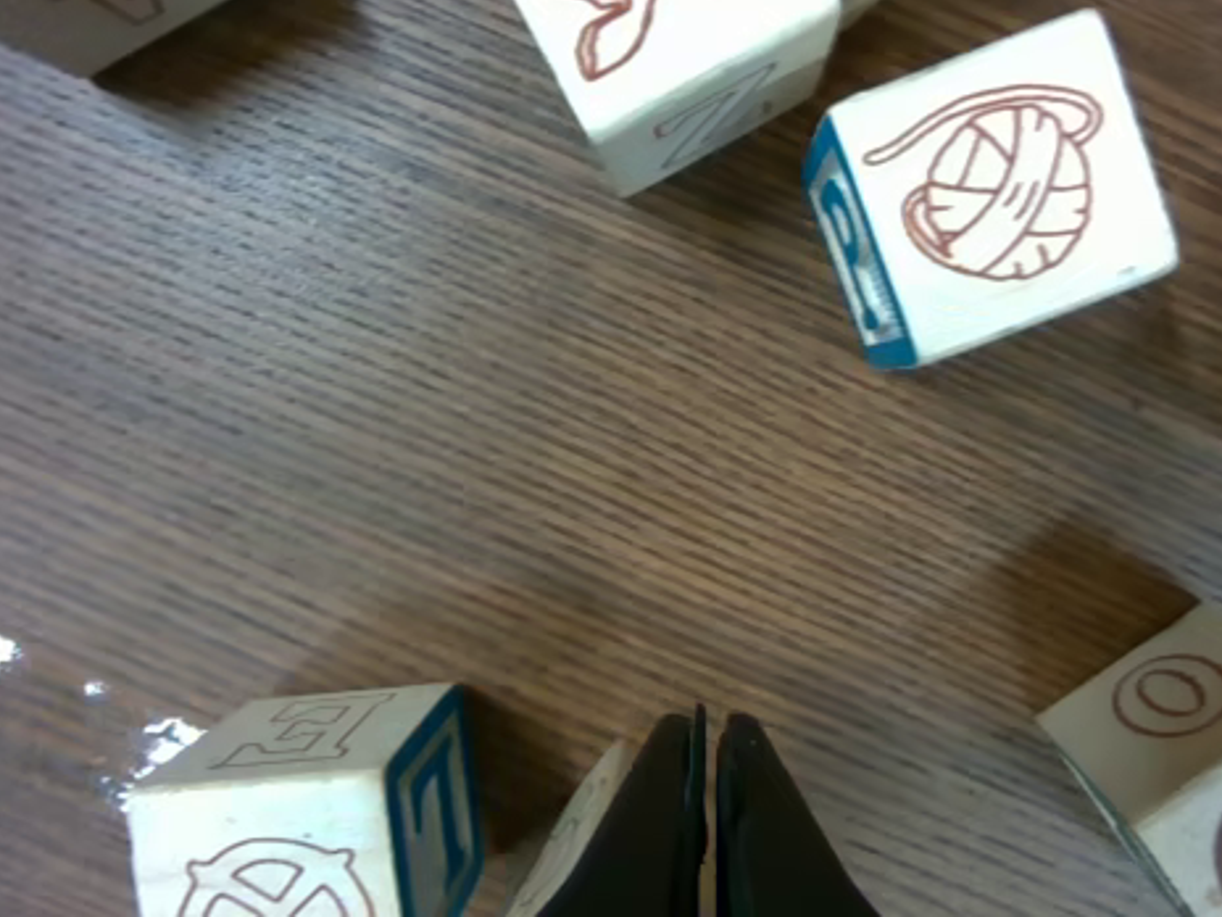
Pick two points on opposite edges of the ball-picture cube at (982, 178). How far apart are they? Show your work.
Physical size ≈ 2.8 cm
Endpoints: (940, 66), (1036, 323)
Size in pixels = sqrt((1036 - 940)^2 + (323 - 66)^2) = 274 px
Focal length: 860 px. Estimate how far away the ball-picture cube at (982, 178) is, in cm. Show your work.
Depth = focal length * physical size / size in pixels = 860 * 2.8 / 274 = 8.8 cm
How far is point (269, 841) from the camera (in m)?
0.095
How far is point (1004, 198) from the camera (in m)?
0.089
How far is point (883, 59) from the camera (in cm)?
11.6
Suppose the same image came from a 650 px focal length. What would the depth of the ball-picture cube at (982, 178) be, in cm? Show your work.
Depth = focal length * physical size / size in pixels = 650 * 2.8 / 274 = 6.6 cm
